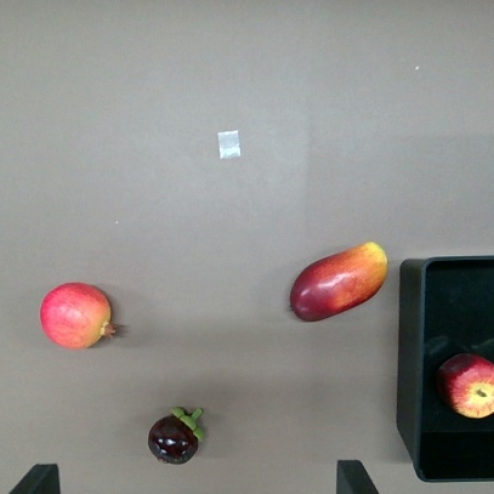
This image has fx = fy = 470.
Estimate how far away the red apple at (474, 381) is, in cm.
52.4
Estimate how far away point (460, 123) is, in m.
0.535
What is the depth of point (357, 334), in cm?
57.9
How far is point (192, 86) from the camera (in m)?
0.540
